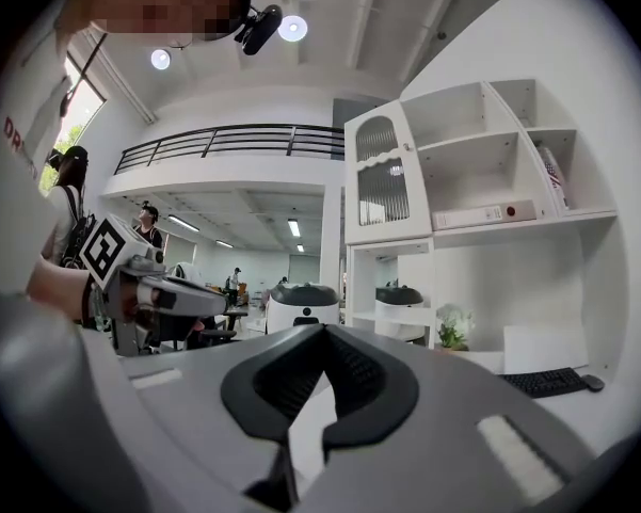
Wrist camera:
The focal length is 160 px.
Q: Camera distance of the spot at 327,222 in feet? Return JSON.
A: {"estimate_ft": 6.6}
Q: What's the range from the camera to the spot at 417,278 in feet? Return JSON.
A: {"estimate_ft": 4.4}
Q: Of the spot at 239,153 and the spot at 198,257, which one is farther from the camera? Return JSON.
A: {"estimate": "spot at 198,257"}
